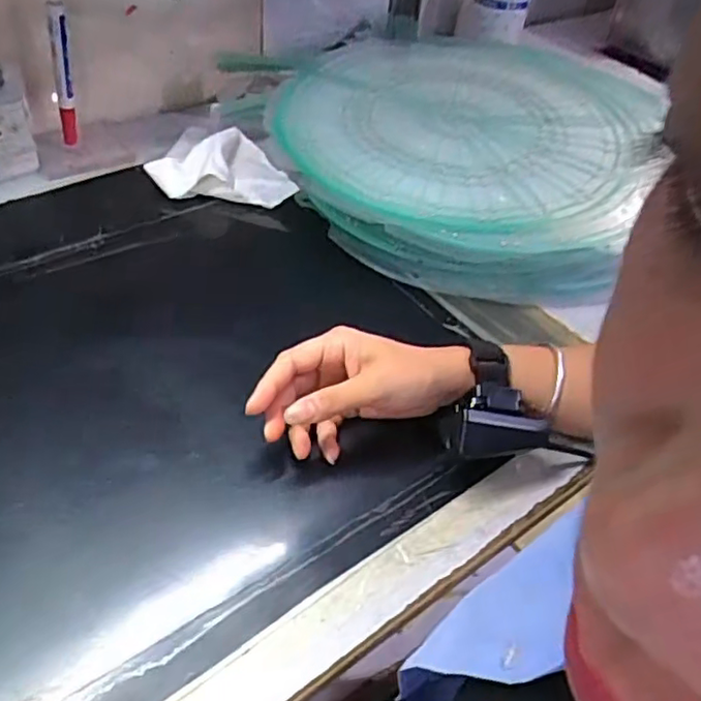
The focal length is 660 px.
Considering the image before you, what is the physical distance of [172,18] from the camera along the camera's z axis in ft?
2.460

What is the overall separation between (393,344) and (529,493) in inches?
5.49

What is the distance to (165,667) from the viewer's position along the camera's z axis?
1.165ft

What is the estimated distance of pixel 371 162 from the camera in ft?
1.998

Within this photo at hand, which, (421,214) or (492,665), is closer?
(492,665)

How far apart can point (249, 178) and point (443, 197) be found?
0.208m

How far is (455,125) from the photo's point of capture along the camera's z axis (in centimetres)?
65.3

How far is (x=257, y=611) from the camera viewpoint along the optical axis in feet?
1.249

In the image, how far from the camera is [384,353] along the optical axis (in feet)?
1.442

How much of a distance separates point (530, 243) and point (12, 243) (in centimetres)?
46.6

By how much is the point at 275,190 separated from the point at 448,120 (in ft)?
0.612

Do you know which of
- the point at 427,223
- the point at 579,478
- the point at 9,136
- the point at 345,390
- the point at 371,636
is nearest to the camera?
the point at 371,636

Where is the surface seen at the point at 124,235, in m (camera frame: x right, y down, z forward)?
(-0.213, -0.109, 0.624)

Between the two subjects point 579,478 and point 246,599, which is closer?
point 246,599

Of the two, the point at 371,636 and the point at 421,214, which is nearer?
the point at 371,636

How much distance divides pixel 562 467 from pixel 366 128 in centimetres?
37.5

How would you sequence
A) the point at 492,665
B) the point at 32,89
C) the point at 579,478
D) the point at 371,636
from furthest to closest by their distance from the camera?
the point at 32,89, the point at 579,478, the point at 371,636, the point at 492,665

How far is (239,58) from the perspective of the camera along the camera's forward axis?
73.8 cm

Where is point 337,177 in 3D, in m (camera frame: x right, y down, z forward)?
(-0.012, -0.156, 0.594)

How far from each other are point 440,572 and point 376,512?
5.5 cm

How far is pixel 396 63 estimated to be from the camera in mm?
739

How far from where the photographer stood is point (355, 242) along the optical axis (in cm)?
59.8

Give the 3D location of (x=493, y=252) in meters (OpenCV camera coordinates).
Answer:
(0.121, -0.082, 0.556)
